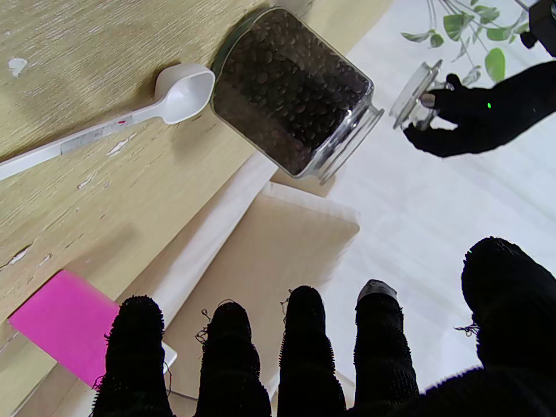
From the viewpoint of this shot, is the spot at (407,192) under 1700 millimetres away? Yes.
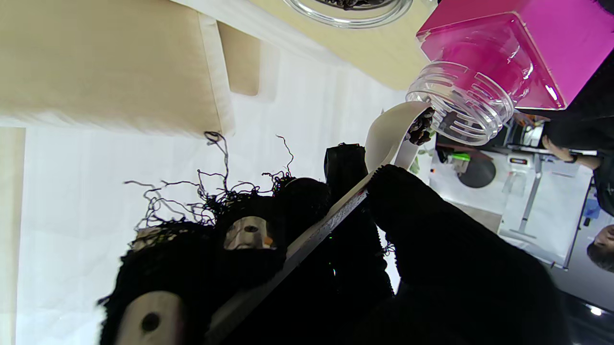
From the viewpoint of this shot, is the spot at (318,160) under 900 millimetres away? Yes.
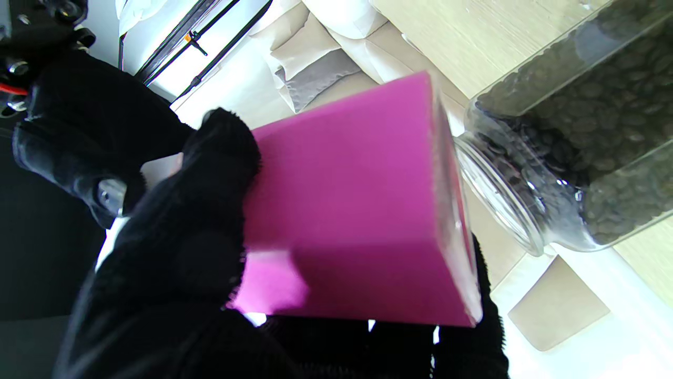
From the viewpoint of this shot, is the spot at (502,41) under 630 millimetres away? Yes.
